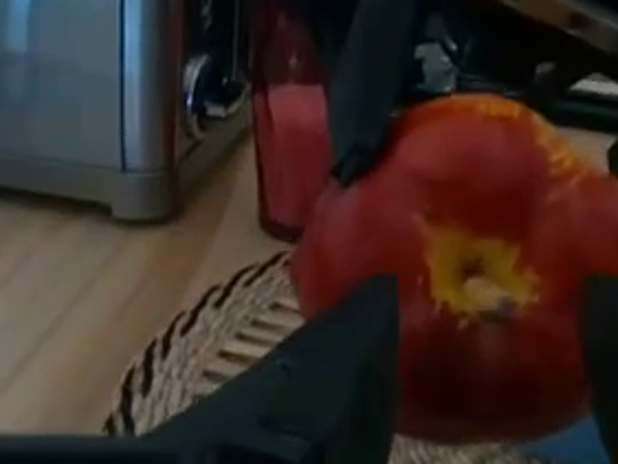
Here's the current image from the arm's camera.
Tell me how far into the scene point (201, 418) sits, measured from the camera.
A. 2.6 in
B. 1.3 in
A
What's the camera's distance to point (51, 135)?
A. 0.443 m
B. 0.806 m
A
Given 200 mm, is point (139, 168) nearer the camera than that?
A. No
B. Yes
A
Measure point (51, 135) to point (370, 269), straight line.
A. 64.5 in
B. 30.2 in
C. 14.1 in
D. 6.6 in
C
